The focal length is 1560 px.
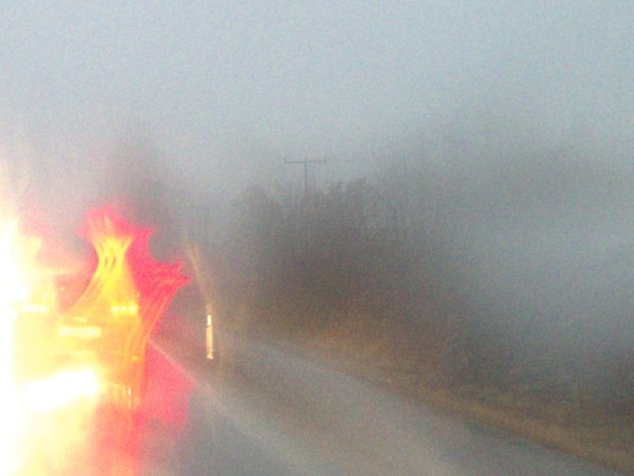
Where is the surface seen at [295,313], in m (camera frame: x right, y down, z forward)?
(-0.65, 2.21, 47.97)

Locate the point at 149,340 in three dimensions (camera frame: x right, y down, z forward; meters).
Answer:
(-2.02, 1.18, 18.80)

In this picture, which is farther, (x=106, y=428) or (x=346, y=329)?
(x=346, y=329)

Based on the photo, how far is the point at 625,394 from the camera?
1903cm

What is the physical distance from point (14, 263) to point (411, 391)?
8.12 m

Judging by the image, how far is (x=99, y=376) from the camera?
1862cm

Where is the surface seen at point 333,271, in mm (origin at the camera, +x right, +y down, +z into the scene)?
(460, 934, 45021)

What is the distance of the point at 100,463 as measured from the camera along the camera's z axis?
60.8 feet

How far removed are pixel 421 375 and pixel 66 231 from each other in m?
11.4

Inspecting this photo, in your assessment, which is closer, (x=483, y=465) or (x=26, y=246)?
(x=483, y=465)

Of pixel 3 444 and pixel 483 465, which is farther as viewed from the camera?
pixel 3 444

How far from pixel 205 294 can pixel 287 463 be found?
17995mm

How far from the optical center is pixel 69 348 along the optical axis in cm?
1854

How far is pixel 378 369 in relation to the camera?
29.7 metres

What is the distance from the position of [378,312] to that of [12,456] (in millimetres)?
17985

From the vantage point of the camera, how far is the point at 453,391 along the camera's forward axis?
2465cm

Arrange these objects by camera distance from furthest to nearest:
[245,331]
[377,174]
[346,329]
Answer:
[377,174], [346,329], [245,331]

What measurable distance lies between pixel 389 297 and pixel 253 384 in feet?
33.5

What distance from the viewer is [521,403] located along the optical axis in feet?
76.3

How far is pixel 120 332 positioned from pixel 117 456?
1425mm

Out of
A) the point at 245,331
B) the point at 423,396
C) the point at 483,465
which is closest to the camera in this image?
the point at 483,465

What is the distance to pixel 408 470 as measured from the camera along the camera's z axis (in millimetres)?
14295

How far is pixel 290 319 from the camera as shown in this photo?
4798 centimetres
